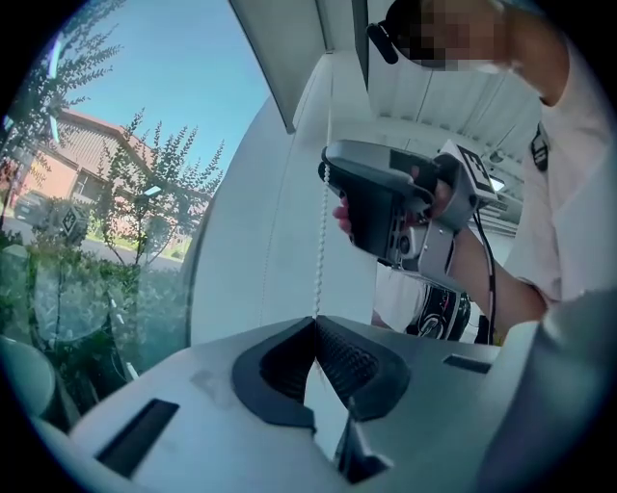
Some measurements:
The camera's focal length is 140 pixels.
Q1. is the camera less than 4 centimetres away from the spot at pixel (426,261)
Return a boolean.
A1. false

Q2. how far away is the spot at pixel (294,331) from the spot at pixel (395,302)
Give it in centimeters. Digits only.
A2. 64.5

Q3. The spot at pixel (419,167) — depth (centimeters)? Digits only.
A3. 9.7

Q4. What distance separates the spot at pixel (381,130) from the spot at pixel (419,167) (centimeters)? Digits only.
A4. 150.0

